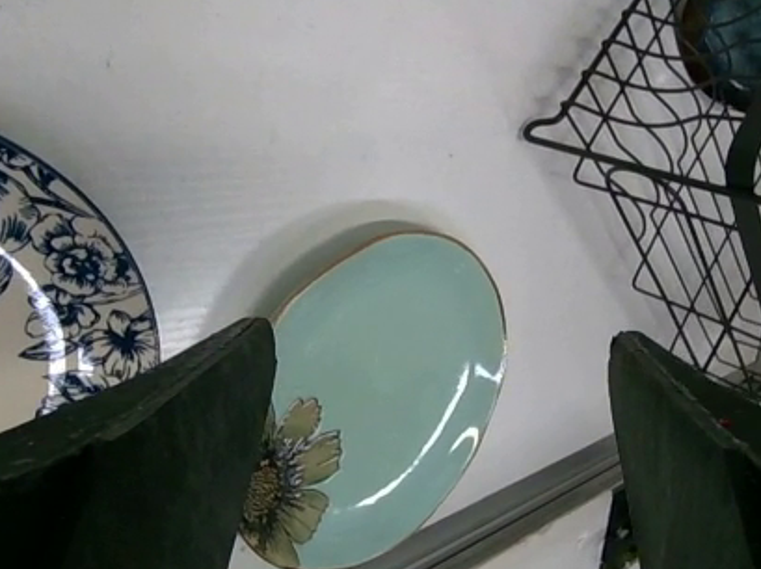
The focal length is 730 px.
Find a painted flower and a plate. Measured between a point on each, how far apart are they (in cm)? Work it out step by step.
Painted flower: pixel (300, 456), depth: about 38.7 cm
Plate: pixel (389, 343), depth: about 41.3 cm
Gap across the image: about 7.3 cm
Depth gap = 41.3 - 38.7 = 2.6 cm
Total distance = sqrt(gap across the image^2 + depth gap^2) = sqrt(7.3^2 + 2.6^2) = 7.7 cm
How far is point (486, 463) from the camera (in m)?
0.529
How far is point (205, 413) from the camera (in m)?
0.112
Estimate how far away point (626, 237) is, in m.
0.588
